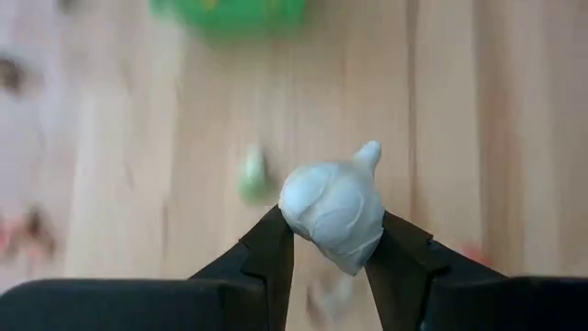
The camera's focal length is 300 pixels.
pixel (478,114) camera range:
20.9cm
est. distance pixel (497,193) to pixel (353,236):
17.4cm
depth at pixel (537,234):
19.5cm
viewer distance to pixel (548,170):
19.8cm
